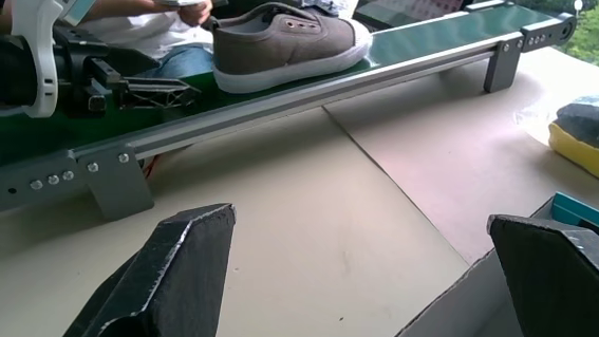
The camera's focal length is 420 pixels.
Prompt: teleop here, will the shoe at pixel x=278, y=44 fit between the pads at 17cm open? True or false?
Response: True.

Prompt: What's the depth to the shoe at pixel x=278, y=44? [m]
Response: That's 0.373m.

